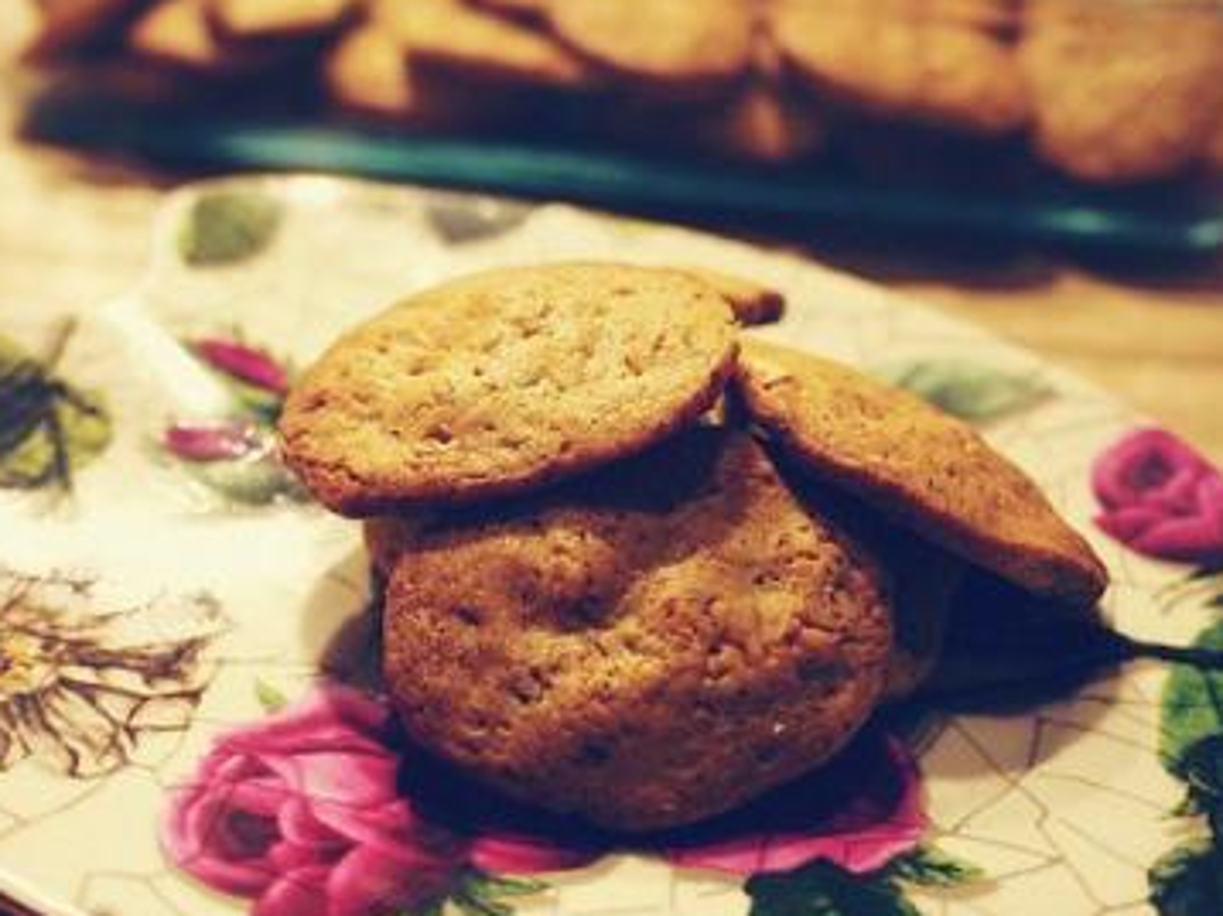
In the real world, how wide is the cookie @ (640, 637)?
63 millimeters.
What's the physical length of the stack of cookie @ (650, 531)?
102 millimeters.
The cookie @ (640, 637) and the stack of cookie @ (650, 531): distance?
14 millimeters.
